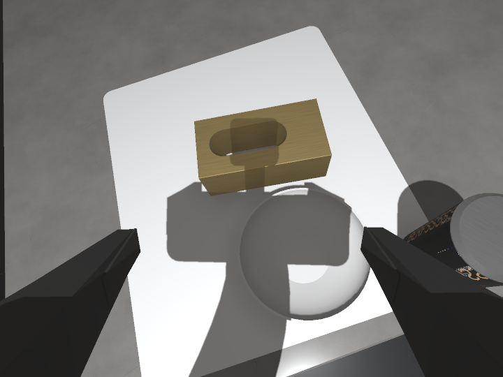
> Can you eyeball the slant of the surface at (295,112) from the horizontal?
Approx. 0°.
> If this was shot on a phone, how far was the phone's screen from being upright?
Approx. 67°.
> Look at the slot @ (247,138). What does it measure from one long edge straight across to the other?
Approx. 3.5 cm.
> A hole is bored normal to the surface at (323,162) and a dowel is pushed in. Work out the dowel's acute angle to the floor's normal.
Approx. 90°.
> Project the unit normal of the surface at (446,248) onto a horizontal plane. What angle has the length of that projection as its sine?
Approx. 90°.
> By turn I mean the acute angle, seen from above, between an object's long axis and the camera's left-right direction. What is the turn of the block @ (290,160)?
Approx. 8°.
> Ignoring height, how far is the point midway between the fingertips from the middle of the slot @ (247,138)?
Approx. 15.3 cm.
